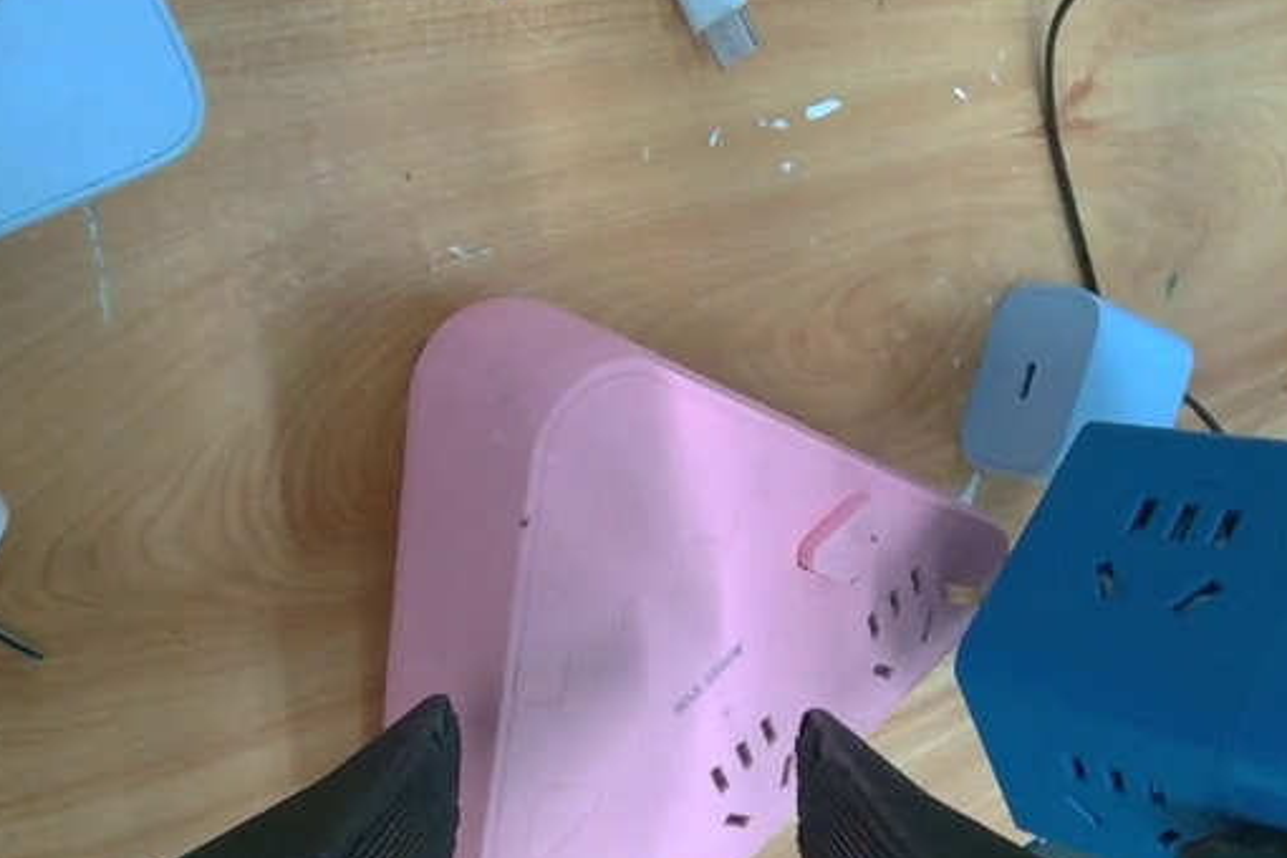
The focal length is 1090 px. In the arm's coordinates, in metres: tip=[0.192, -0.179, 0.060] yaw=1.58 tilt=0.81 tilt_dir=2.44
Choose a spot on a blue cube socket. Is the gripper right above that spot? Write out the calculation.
Blue cube socket: pixel (1207, 657)
Spot straight below the gripper: (580, 690)
Offset right in the picture ~ 0.076 m
Offset up in the picture ~ 0.005 m
Picture right, in the arm's axes = (cos(yaw), sin(yaw)) = (cos(1.58), sin(1.58)) = (-0.009, 1.000)
Picture up, in the arm's axes = (-sin(yaw), cos(yaw)) = (-1.000, -0.009)
Move = offset right * picture right + offset up * picture up = 0.076 * (-0.009, 1.000) + 0.005 * (-1.000, -0.009) = (-0.006, 0.076) m
Goal = tip + move = (0.192, -0.179) + (-0.006, 0.076) = (0.186, -0.103) m
Distance to move = sqrt((-0.006)**2 + 0.076**2) = 0.076 m
Lined up (within 0.02 m)? 0.076 >= 0.02, so no
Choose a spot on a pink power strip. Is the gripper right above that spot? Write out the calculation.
Pink power strip: pixel (677, 571)
Spot straight below the gripper: (580, 690)
Offset right in the picture ~ 0.016 m
Offset up in the picture ~ 0.015 m
Picture right, in the arm's axes = (cos(yaw), sin(yaw)) = (cos(1.58), sin(1.58)) = (-0.009, 1.000)
Picture up, in the arm's axes = (-sin(yaw), cos(yaw)) = (-1.000, -0.009)
Move = offset right * picture right + offset up * picture up = 0.016 * (-0.009, 1.000) + 0.015 * (-1.000, -0.009) = (-0.015, 0.016) m
Goal = tip + move = (0.192, -0.179) + (-0.015, 0.016) = (0.177, -0.163) m
Distance to move = sqrt((-0.015)**2 + 0.016**2) = 0.022 m
Lined up (within 0.02 m)? 0.022 >= 0.02, so no
